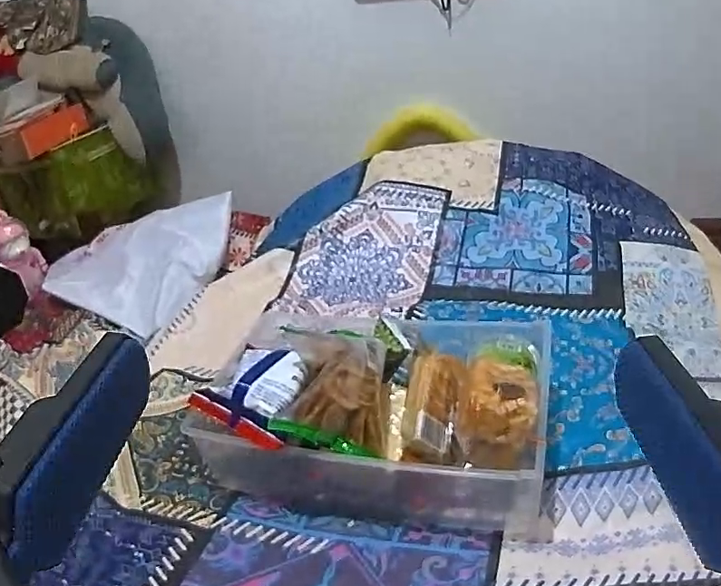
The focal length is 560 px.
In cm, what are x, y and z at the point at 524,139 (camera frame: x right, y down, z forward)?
(45.5, -41.6, 146.3)

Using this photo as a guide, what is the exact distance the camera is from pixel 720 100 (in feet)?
3.979

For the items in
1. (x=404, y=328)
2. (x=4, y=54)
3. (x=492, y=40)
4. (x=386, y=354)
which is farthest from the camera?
(x=4, y=54)

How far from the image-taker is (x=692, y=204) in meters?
1.398

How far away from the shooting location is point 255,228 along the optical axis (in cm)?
112.1

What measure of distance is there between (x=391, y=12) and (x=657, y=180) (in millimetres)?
887

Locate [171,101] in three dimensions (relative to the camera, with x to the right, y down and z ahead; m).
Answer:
(-0.652, -0.632, 1.759)

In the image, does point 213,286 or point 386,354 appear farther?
point 213,286

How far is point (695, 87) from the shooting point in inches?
48.09

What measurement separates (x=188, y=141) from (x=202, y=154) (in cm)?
7.0

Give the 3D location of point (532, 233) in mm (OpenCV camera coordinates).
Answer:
(212, -69, 669)

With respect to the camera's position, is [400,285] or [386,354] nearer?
[386,354]

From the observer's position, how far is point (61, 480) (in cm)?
7.9

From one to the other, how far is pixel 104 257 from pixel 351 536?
39.42 inches

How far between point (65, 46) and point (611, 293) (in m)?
1.842

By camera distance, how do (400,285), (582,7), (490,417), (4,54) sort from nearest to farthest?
(490,417) → (400,285) → (582,7) → (4,54)

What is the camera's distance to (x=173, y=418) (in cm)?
51.5

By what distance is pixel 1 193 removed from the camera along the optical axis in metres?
1.604

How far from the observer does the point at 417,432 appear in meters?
0.348

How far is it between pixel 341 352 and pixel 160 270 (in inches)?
30.76

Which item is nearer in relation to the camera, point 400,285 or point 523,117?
point 400,285

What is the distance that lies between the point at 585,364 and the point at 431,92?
117.4 cm

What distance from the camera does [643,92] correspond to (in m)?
1.281
